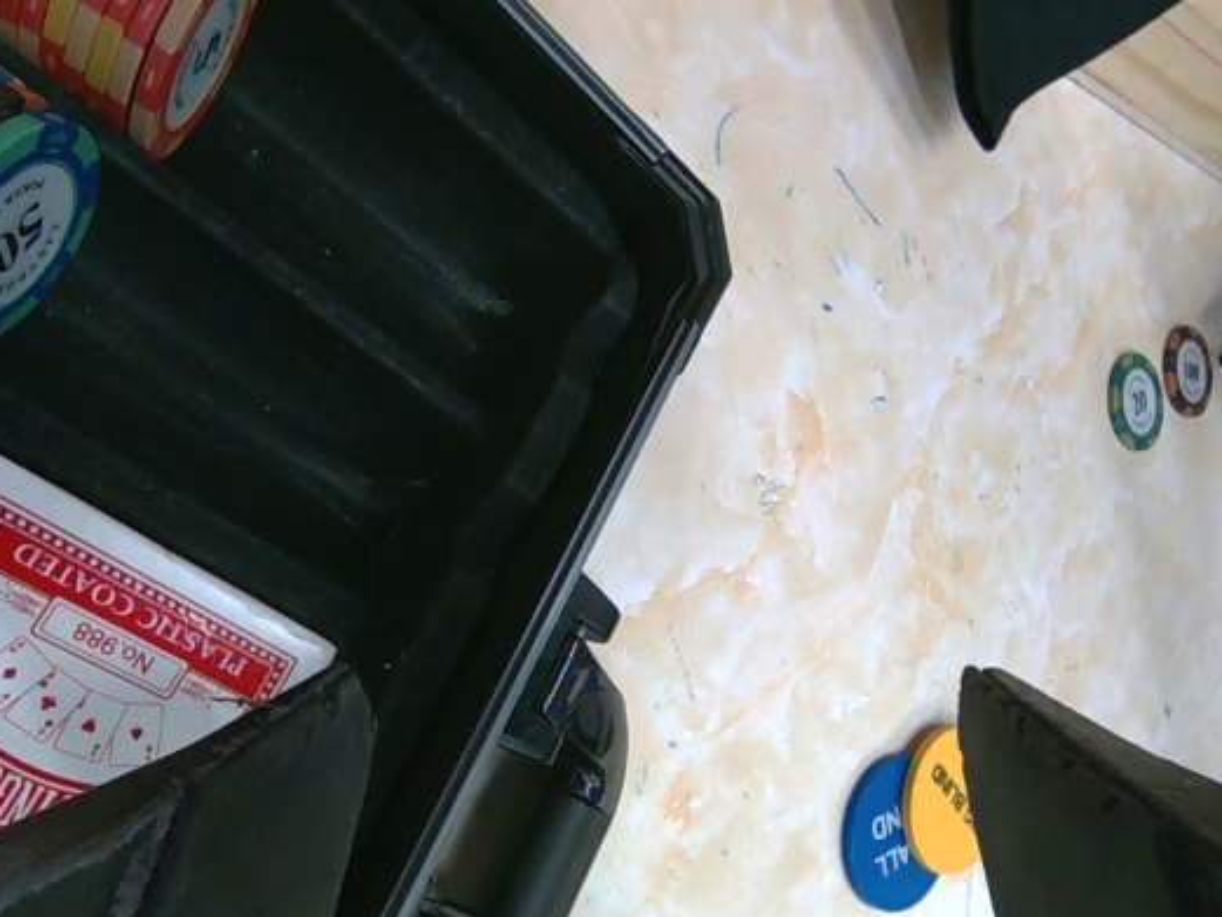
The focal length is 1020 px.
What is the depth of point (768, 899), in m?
0.287
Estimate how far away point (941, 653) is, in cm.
33.5
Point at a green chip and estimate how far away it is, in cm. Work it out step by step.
Location: (1131, 381)
Endpoints: (1136, 352), (1136, 451)
Apparent size = 451 − 352 = 99 px
Real size ≈ 4.1 cm
Distance = focal length × real size ÷ apparent size = 1020 × 4.1 ÷ 99 = 42.2 cm
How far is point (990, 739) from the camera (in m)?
0.134
